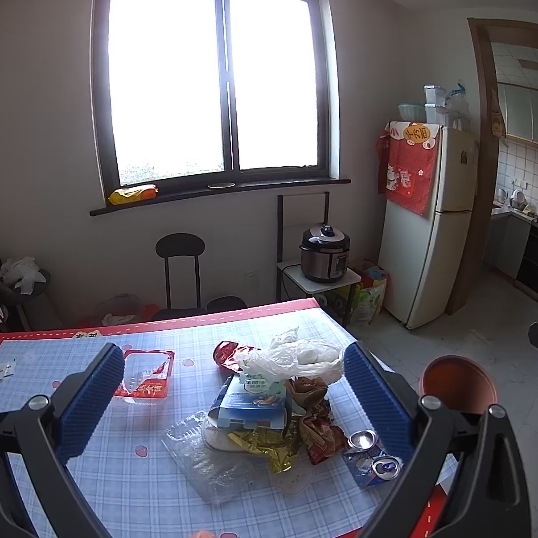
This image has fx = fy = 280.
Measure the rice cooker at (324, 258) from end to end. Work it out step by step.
Actual span ~ 31.9 cm
Opposite edges: (324, 224), (324, 282)
Span in the image = 282 - 224 = 58 px
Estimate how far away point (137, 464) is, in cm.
38.7
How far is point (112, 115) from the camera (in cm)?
120.0
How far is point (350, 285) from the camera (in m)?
1.61
